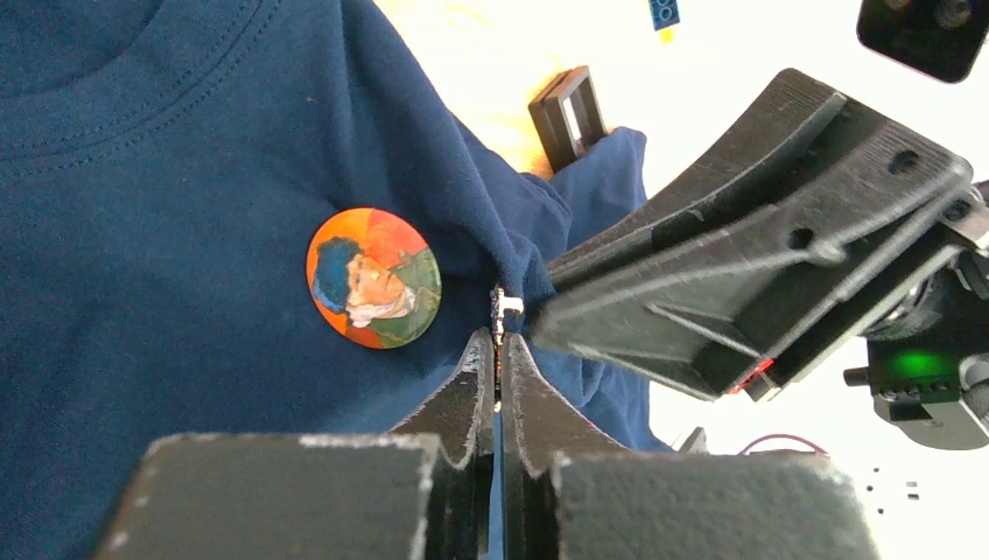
**Question:** The round orange badge width (centimeters)? Answer in a sentence.
**Answer:** The estimated width of the round orange badge is 5.1 centimeters.

**Question:** How far are the round orange badge seen at x=372, y=271 and the garment seen at x=215, y=119 from each other (centimeters)? Answer in a sentence.
**Answer:** Going straight from the round orange badge seen at x=372, y=271 to the garment seen at x=215, y=119 covers 6.9 centimeters.

**Question:** How far does the round orange badge lie from the point of view of this shot (centimeters)? Answer in a sentence.
**Answer:** The distance from the camera to the round orange badge is 17.5 centimeters.

**Question:** What depth does the camera see the garment seen at x=215, y=119 at (centimeters)? Answer in a sentence.
**Answer:** The garment seen at x=215, y=119 appears at a camera distance of 16.0 centimeters.

